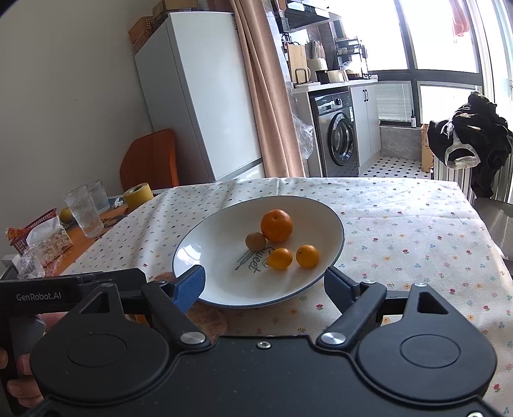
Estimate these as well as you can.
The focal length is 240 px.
Of the kiwi and the yellow tape roll, the one nearer the lens is the kiwi.
In camera coordinates, the white plate has a depth of 307 mm.
For the kiwi, the width is 27 mm.
